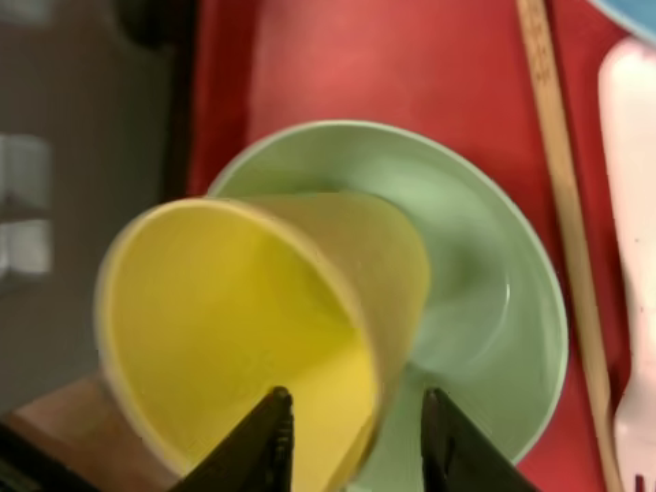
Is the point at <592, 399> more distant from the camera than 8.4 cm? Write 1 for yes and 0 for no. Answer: 1
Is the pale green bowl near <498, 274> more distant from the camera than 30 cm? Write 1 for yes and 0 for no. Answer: 0
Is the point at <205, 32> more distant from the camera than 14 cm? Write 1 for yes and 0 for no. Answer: 1
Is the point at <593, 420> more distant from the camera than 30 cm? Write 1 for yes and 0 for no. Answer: 0
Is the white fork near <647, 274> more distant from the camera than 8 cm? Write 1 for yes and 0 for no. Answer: 1
